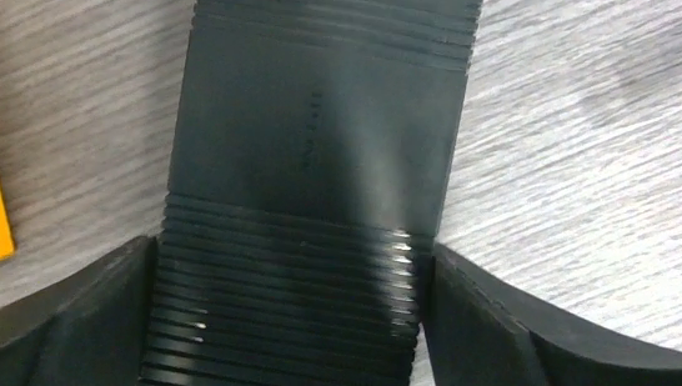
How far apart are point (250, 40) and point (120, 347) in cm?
7.2

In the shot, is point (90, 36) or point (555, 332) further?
point (90, 36)

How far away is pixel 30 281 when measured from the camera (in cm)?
14.7

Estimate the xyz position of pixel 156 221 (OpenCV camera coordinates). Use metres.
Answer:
(-0.052, 0.008, 0.147)

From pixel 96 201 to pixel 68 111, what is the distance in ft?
0.085

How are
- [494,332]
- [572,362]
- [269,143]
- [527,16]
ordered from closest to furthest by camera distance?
[572,362] → [494,332] → [269,143] → [527,16]

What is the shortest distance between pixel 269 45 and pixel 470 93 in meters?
0.057

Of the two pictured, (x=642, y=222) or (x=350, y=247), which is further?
(x=642, y=222)

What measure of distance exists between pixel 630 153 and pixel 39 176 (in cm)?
16.1

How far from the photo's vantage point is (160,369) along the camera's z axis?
0.123m

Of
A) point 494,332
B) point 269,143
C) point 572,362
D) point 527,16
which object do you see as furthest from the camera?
point 527,16

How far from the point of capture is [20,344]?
7.1cm

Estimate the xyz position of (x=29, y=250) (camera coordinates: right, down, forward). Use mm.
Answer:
(-88, 16, 146)

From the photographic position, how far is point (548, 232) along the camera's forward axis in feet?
0.498

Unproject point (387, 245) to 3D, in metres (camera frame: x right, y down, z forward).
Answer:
(0.010, 0.012, 0.124)

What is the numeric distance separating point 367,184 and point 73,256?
0.087 meters

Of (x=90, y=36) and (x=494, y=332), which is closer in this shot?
(x=494, y=332)

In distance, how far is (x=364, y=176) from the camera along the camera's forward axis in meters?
0.122

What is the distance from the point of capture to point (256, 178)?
0.121m

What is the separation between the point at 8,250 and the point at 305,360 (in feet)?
0.290

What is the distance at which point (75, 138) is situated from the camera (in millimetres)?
143

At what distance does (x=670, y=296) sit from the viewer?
0.510 feet

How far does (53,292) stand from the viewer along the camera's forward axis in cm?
9.5
